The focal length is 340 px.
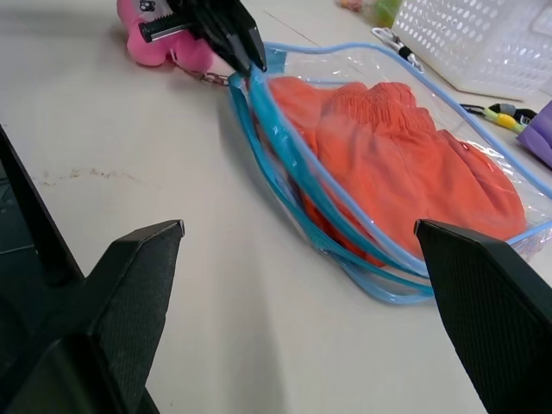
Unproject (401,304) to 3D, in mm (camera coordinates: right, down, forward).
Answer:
(74, 57, 195)

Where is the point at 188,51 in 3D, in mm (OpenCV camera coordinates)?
(-72, -134, 294)

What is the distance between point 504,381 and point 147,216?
0.179m

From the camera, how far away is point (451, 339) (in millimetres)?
82

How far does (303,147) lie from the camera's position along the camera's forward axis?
8.28 inches

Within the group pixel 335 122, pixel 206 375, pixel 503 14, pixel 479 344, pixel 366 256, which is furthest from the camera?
pixel 503 14

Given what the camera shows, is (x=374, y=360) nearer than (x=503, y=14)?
Yes

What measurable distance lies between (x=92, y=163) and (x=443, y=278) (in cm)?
20.8

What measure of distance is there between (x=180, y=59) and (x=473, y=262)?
29.4cm

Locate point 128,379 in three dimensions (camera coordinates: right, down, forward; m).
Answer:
(-0.027, 0.033, 0.065)

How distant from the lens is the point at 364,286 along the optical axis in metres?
0.195

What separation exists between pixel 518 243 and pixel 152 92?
293 mm

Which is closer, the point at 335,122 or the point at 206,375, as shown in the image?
the point at 206,375

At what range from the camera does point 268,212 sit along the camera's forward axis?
22.3 cm

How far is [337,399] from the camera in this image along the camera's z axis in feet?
0.488

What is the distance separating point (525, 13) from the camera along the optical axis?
0.448m

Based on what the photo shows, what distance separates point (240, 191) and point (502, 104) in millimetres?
460

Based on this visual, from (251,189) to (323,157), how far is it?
2.10 inches

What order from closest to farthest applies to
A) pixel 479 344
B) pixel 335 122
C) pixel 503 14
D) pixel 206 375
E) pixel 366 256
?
pixel 479 344, pixel 206 375, pixel 366 256, pixel 335 122, pixel 503 14

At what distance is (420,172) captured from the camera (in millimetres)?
248

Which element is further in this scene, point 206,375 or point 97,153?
point 97,153

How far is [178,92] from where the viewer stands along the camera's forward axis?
0.954 ft

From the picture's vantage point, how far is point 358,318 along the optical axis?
0.182m
